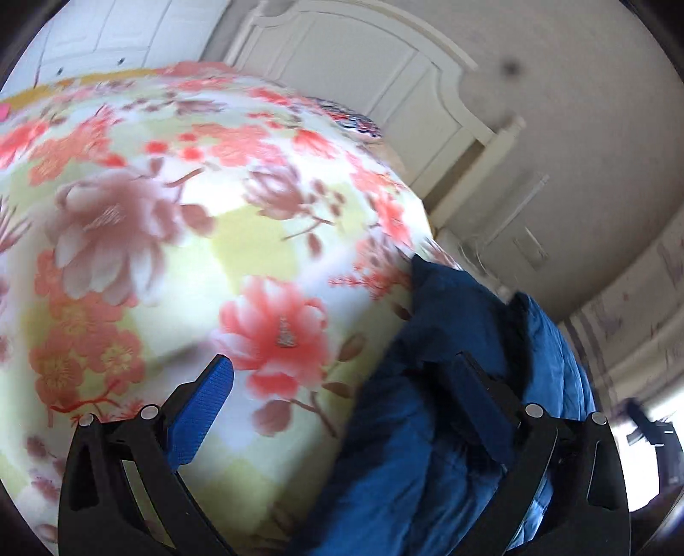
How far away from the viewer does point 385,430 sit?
0.396ft

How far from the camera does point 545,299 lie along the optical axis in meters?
0.894

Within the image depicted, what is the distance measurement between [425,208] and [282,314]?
0.923 meters

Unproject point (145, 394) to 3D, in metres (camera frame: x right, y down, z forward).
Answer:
(-0.085, 0.048, 0.083)

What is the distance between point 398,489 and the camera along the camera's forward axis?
9.9cm

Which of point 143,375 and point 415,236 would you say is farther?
point 415,236

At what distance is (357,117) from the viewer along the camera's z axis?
0.862 metres

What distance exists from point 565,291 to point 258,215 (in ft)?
3.974

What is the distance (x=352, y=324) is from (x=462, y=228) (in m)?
0.911

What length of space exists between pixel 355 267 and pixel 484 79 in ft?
3.239

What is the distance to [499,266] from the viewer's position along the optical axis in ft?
3.080

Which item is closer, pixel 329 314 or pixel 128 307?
pixel 128 307

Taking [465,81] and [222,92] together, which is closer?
[222,92]

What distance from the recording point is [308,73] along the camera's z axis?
2.840ft

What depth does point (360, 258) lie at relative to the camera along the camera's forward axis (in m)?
0.233

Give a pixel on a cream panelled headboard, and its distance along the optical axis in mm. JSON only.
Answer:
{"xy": [368, 81], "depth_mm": 807}

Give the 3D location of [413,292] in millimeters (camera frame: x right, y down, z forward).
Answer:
(69, 10, 257)

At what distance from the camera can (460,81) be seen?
69.1 centimetres
